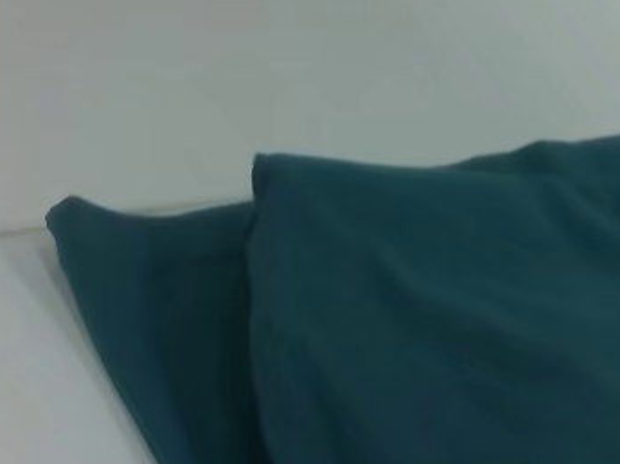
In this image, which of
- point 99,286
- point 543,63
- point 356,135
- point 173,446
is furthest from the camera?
point 543,63

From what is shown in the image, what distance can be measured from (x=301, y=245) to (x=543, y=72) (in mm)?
188

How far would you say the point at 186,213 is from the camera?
34.7 centimetres

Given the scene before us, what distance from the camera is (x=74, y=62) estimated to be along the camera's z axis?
0.415 meters

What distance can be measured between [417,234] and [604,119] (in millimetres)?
138

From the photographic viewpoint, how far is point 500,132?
1.381ft

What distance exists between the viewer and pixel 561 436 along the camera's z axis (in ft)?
0.923

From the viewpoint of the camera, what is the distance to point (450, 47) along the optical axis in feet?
1.553

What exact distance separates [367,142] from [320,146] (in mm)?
19

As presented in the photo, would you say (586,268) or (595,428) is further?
(586,268)

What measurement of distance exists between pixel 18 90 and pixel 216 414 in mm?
172

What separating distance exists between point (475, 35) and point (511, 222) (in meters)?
0.154

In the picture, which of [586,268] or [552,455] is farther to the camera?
[586,268]

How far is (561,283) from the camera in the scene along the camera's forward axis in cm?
33.7

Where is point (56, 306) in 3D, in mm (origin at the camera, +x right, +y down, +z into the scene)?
(-70, 21, 302)

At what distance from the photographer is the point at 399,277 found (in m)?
0.321

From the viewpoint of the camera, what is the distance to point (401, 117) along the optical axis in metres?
0.418

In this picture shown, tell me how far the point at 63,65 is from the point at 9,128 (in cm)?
5.0

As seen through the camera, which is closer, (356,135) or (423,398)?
(423,398)

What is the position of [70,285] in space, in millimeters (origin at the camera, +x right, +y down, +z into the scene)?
(-67, 15, 303)

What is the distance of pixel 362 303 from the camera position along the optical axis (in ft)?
1.013

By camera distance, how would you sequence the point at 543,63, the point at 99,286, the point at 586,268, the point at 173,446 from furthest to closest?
the point at 543,63, the point at 586,268, the point at 99,286, the point at 173,446

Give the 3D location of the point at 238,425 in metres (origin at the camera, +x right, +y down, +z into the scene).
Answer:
(-0.018, 0.048, 0.271)
